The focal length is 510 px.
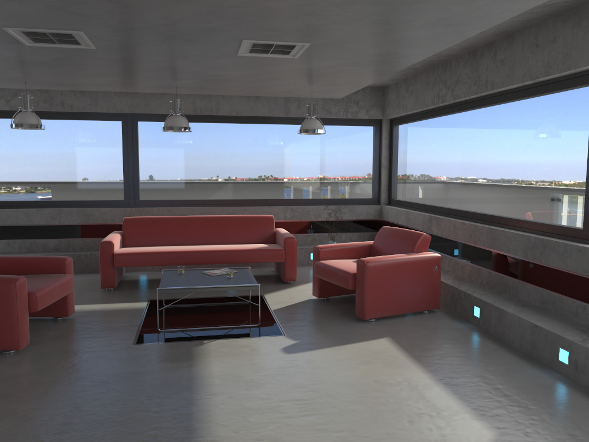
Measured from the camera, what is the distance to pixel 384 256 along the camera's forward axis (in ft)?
17.8

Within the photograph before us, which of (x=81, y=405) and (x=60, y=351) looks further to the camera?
(x=60, y=351)

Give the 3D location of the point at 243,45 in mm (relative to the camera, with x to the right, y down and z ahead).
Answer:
(-429, -1476, 4299)

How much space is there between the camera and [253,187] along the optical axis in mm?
8643

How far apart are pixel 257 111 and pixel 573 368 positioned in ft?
19.7

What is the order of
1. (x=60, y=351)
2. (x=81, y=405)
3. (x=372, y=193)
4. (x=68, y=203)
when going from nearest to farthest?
1. (x=81, y=405)
2. (x=60, y=351)
3. (x=68, y=203)
4. (x=372, y=193)

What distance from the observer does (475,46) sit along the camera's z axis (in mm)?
5804

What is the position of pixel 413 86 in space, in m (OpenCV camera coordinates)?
(1.77, -2.00, 7.59)

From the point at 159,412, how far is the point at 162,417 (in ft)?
0.24

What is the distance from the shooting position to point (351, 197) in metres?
8.99

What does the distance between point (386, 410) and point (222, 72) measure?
3.83m

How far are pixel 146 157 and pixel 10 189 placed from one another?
6.90 ft

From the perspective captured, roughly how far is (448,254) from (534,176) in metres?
1.72

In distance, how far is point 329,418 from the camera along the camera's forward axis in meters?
3.30

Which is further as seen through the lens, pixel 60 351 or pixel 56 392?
pixel 60 351

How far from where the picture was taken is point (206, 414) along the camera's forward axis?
335 cm

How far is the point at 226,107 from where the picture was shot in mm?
8274

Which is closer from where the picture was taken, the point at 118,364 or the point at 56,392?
the point at 56,392

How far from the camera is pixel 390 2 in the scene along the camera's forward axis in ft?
10.4

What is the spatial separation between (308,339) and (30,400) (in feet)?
7.72

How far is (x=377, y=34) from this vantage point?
3951 millimetres

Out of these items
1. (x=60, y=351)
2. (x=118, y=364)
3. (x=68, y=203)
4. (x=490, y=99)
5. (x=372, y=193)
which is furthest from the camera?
(x=372, y=193)

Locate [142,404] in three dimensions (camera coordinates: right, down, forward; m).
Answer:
(-1.04, 1.25, 3.49)
